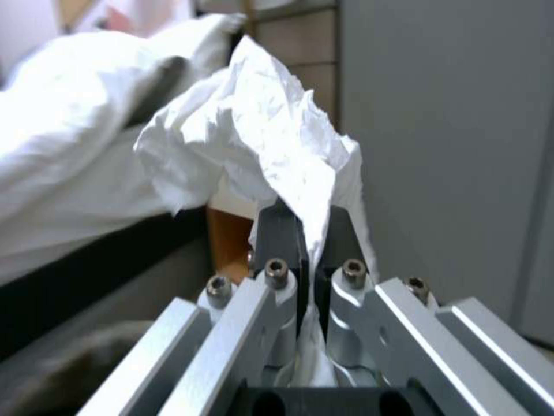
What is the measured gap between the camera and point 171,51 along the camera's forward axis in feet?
3.158

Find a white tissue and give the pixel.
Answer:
(259,144)

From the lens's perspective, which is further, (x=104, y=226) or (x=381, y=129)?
(x=381, y=129)

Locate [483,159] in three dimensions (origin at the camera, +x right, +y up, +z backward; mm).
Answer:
(547, 97, -742)

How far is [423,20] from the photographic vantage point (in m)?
0.741

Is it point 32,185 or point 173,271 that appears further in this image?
point 173,271

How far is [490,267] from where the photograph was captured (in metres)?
0.795

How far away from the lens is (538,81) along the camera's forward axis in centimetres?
64.2

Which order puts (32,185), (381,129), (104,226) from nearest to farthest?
(32,185) → (104,226) → (381,129)

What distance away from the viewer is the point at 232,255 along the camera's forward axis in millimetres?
1090

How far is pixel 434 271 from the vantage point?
2.929ft

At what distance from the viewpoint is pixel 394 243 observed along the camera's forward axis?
949 millimetres

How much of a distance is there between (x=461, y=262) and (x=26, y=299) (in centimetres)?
112.1

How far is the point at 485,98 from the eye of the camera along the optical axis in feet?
2.317

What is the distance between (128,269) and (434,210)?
910 millimetres

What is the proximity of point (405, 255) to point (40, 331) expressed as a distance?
3.336 feet

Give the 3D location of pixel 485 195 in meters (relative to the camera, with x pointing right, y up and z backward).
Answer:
(0.564, 0.027, -0.759)

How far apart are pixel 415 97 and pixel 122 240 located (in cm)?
87.6
